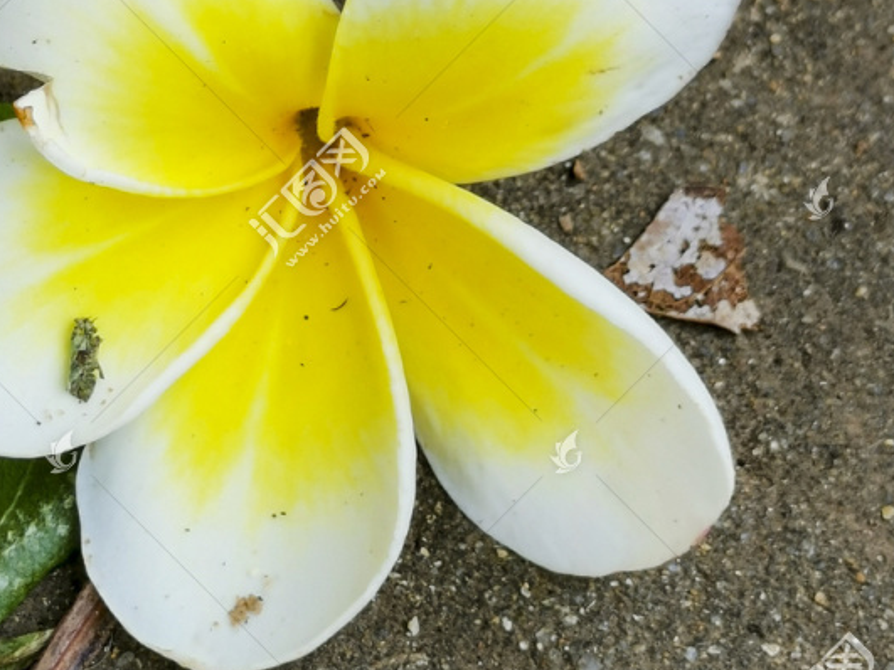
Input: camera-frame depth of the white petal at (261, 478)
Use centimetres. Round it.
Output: 17 cm.
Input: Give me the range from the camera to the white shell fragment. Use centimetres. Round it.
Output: 19 cm.
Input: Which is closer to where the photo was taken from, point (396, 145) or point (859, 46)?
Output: Point (396, 145).
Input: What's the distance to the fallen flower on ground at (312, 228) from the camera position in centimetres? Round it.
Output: 17 cm.
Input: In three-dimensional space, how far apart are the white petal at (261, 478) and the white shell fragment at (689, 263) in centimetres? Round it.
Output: 5 cm.
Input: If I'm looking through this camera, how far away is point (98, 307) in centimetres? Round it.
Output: 16 cm.
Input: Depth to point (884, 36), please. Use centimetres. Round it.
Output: 20 cm.
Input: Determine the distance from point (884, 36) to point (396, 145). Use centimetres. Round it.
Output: 6 cm.
